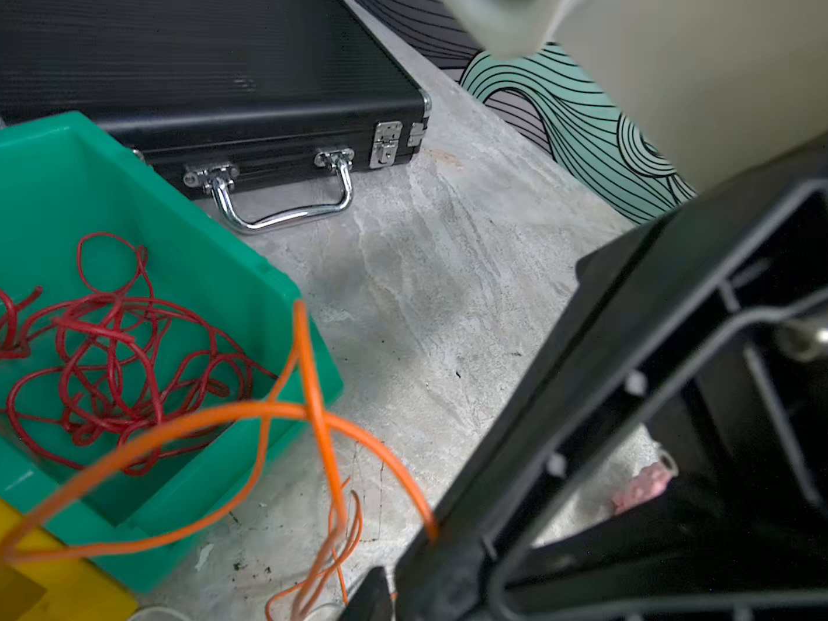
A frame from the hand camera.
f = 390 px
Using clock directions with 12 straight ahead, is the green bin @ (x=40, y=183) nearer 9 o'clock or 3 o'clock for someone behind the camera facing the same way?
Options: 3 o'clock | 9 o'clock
9 o'clock
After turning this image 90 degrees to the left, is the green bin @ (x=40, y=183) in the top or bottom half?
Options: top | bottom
bottom
